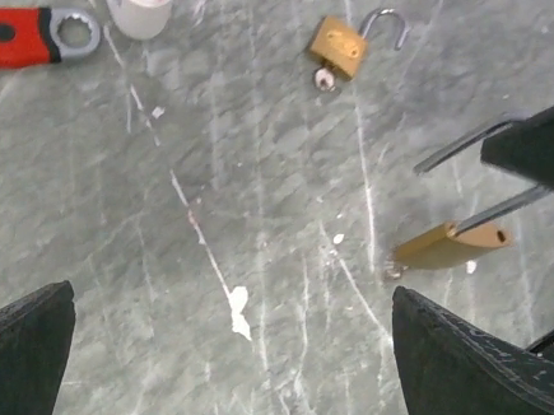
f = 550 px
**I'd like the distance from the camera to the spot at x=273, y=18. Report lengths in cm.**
Roughly 38 cm.

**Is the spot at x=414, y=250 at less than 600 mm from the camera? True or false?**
True.

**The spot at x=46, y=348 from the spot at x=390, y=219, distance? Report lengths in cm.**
Roughly 29 cm.

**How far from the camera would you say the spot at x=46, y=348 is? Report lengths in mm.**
Roughly 126 mm.

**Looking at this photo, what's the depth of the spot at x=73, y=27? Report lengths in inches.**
Roughly 13 in.

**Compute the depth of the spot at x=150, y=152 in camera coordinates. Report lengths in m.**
Roughly 0.34 m.

